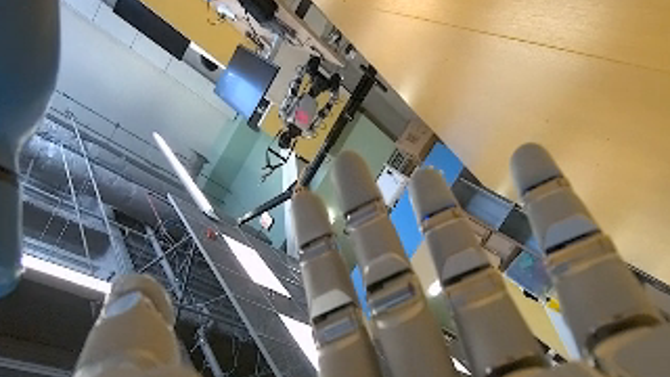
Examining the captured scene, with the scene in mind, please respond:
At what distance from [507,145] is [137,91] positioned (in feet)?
23.634

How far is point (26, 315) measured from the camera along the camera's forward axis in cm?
385.7

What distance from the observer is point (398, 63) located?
112.1cm

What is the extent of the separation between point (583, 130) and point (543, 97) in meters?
0.079

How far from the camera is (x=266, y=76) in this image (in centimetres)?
476.5

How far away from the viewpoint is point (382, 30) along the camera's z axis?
102.3cm

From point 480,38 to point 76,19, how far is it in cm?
775.4

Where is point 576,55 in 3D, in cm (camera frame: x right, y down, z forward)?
(28.7, -14.0, 60.6)

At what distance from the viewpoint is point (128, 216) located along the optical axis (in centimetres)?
622.6

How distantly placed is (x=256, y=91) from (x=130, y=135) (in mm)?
3488

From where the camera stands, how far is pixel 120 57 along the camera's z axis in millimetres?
7206

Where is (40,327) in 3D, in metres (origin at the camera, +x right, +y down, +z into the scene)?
(-2.686, 1.164, 3.962)

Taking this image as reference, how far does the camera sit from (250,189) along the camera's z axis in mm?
6960

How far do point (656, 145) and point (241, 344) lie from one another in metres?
4.417

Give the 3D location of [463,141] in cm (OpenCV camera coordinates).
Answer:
(33.6, -10.4, 128.3)

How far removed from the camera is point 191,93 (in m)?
7.318

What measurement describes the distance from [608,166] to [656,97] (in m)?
0.269

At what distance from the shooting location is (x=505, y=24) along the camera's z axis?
66.0 centimetres
